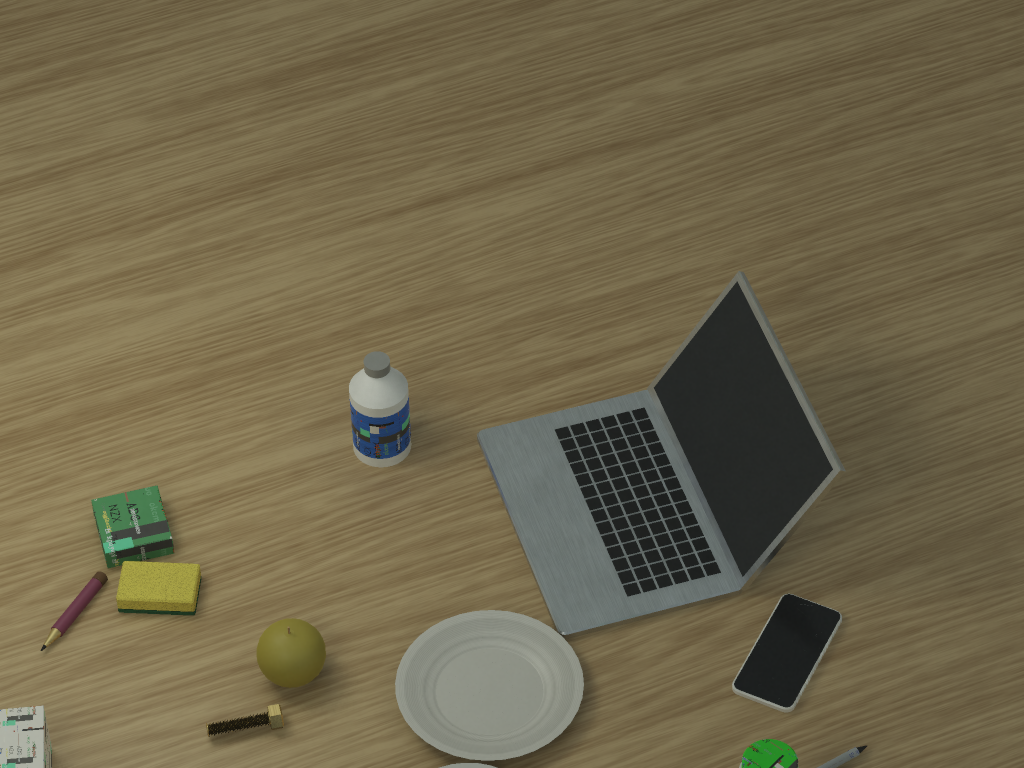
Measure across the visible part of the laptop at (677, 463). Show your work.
Actual size ≈ 36.8 cm
Endpoints: (520, 544), (807, 397)
Size in pixels = √((807 - 520)² + (544 - 397)²) = 322 px
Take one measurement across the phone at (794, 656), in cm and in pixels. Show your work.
Actual size ≈ 7.3 cm
Endpoints: (758, 637), (815, 668)
Size in pixels = √((815 - 758)² + (668 - 637)²) = 65 px
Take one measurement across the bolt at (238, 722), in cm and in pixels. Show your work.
Actual size ≈ 8.2 cm
Endpoints: (207, 728), (282, 715)
Size in pixels = √((282 - 207)² + (728 - 715)²) = 76 px
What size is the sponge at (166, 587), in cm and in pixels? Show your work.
Actual size ≈ 9.1 cm
Endpoints: (118, 586), (199, 589)
Size in pixels = √((199 - 118)² + (589 - 586)²) = 81 px
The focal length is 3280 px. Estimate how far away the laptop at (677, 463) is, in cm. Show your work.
Distance = focal length · actual size / size in pixels = 3280 · 36.8 / 322 = 374.9 cm
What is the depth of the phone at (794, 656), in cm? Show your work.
Distance = focal length · actual size / size in pixels = 3280 · 7.3 / 65 = 368.4 cm
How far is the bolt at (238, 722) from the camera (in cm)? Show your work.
Distance = focal length · actual size / size in pixels = 3280 · 8.2 / 76 = 353.9 cm
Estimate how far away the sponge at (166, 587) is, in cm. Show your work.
Distance = focal length · actual size / size in pixels = 3280 · 9.1 / 81 = 368.5 cm
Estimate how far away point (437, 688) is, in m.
3.590
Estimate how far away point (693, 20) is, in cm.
433.8
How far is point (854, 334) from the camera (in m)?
3.947
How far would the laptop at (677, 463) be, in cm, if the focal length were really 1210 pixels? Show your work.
Distance = focal length · actual size / size in pixels = 1210 · 36.8 / 322 = 138.3 cm
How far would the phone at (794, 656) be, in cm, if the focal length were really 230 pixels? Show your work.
Distance = focal length · actual size / size in pixels = 230 · 7.3 / 65 = 25.8 cm
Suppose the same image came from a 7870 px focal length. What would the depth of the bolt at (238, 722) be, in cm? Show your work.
Distance = focal length · actual size / size in pixels = 7870 · 8.2 / 76 = 849.1 cm
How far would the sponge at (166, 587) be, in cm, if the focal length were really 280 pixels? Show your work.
Distance = focal length · actual size / size in pixels = 280 · 9.1 / 81 = 31.5 cm
